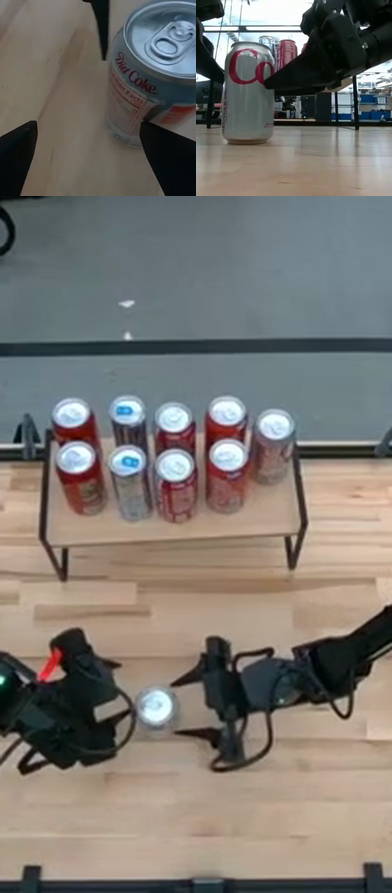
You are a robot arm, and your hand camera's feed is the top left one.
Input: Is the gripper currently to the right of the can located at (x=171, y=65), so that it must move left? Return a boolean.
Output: False
